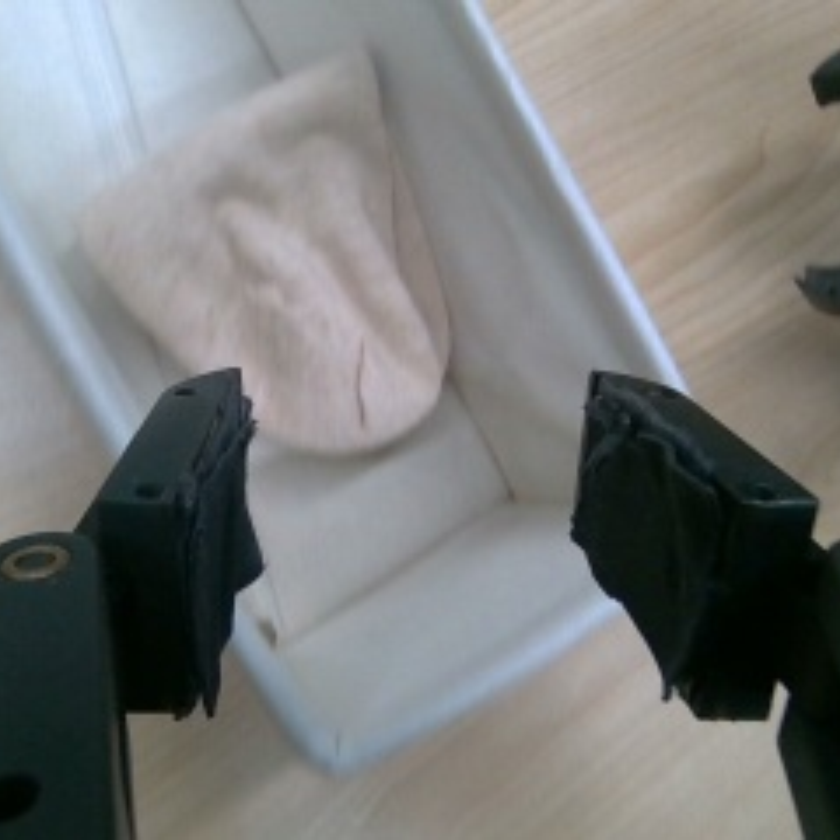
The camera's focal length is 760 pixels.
Q: What width must the gripper clear to close on the beige cloth in meters?
A: 0.079
Q: Camera distance of the white bin in meters?
A: 0.209
Q: How far into the scene is the beige cloth, counting from the camera in meters?
A: 0.195
